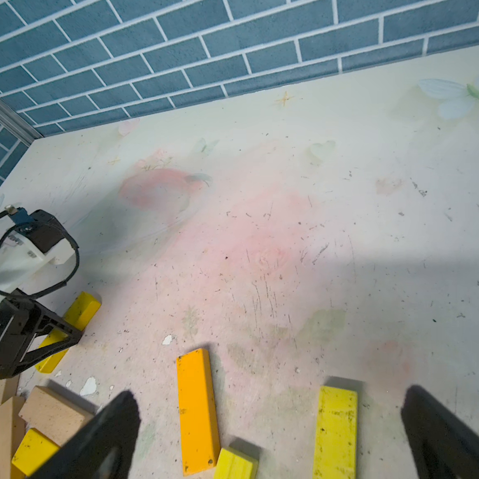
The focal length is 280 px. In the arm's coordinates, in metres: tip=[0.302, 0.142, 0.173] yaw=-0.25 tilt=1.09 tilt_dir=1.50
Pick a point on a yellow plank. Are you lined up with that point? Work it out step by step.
Yellow plank: pixel (338, 404)
Going straight down, the gripper lands at: (326, 422)
Offset right in the image ≈ 0.009 m
Offset up in the image ≈ 0.012 m
Image right, in the arm's axes = (cos(yaw), sin(yaw)) = (cos(-0.25), sin(-0.25)) = (0.969, -0.247)
Image up, in the arm's axes = (-sin(yaw), cos(yaw)) = (0.247, 0.969)
Move = offset right × image right + offset up × image up = 0.009 × (0.969, -0.247) + 0.012 × (0.247, 0.969) = (0.012, 0.009) m
New position = tip + move = (0.302, 0.142) + (0.012, 0.009) = (0.314, 0.151) m
Length of the move = √(0.012² + 0.009²) = 0.015 m
Lined up (within 0.02 m)? 0.015 < 0.02, so yes
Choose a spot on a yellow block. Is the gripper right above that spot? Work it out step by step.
Yellow block: pixel (200, 445)
Going straight down, the gripper lands at: (326, 422)
Offset right in the image ≈ -0.107 m
Offset up in the image ≈ -0.014 m
Image right, in the arm's axes = (cos(yaw), sin(yaw)) = (cos(-0.25), sin(-0.25)) = (0.969, -0.247)
Image up, in the arm's axes = (-sin(yaw), cos(yaw)) = (0.247, 0.969)
Move = offset right × image right + offset up × image up = -0.107 × (0.969, -0.247) + (-0.014) × (0.247, 0.969) = (-0.107, 0.013) m
New position = tip + move = (0.302, 0.142) + (-0.107, 0.013) = (0.195, 0.155) m
Length of the move = √((-0.107)² + 0.013²) = 0.108 m
Lined up (within 0.02 m)? 0.108 ≥ 0.02, so no
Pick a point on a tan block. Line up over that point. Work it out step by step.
Tan block: pixel (58, 418)
Going straight down, the gripper lands at: (326, 422)
Offset right in the image ≈ -0.275 m
Offset up in the image ≈ 0.005 m
Image right, in the arm's axes = (cos(yaw), sin(yaw)) = (cos(-0.25), sin(-0.25)) = (0.969, -0.247)
Image up, in the arm's axes = (-sin(yaw), cos(yaw)) = (0.247, 0.969)
Move = offset right × image right + offset up × image up = -0.275 × (0.969, -0.247) + 0.005 × (0.247, 0.969) = (-0.265, 0.073) m
New position = tip + move = (0.302, 0.142) + (-0.265, 0.073) = (0.037, 0.215) m
Length of the move = √((-0.265)² + 0.073²) = 0.275 m
Already lined up (within 0.02 m)? 0.275 ≥ 0.02, so no
